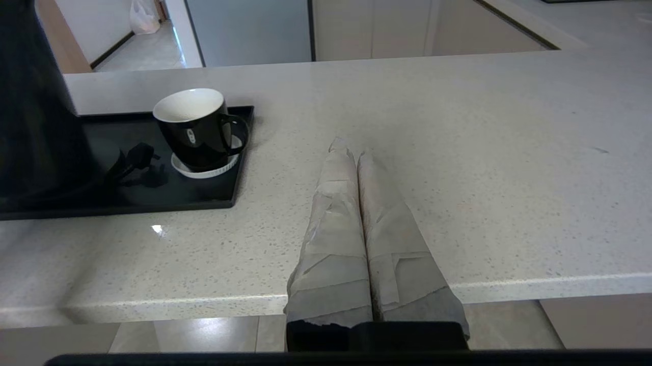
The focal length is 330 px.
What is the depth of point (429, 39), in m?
1.78
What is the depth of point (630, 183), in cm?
41.6
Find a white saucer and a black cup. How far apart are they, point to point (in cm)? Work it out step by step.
White saucer: pixel (177, 164), depth ≈ 44.9 cm
Black cup: pixel (195, 121), depth ≈ 39.5 cm
Difference across the image ≈ 6.8 cm
Depth difference = 44.9 - 39.5 = 5.4 cm
Straight-line distance = sqrt(difference across the image^2 + depth difference^2) = sqrt(6.8^2 + 5.4^2) = 8.7 cm
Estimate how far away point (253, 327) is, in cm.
107.8
